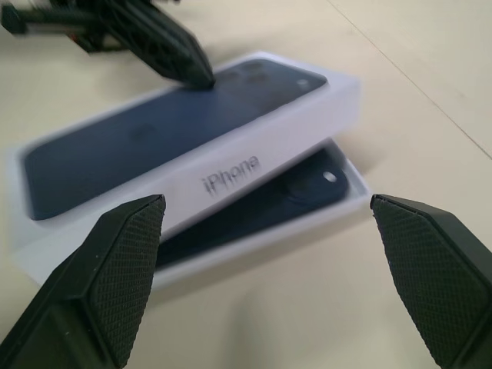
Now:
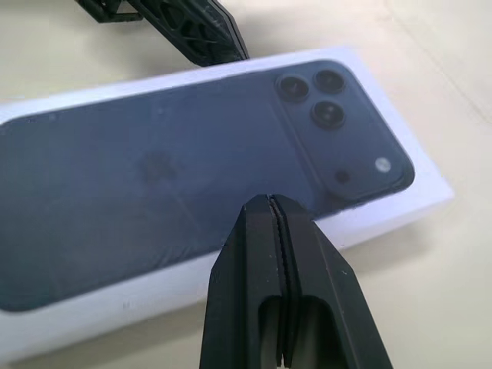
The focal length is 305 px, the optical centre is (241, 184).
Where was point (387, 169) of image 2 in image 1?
moved
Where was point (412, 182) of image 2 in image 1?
moved
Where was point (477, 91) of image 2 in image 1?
[435, 82]
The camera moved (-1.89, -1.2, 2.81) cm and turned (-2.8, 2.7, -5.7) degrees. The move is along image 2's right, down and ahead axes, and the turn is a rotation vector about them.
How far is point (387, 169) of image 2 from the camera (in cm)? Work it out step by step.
In image 1: it moved, so can't triangulate
Depth by eye ≈ 12.7 cm
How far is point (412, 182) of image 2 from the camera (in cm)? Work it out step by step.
In image 1: it moved, so can't triangulate
Depth by eye ≈ 12.5 cm
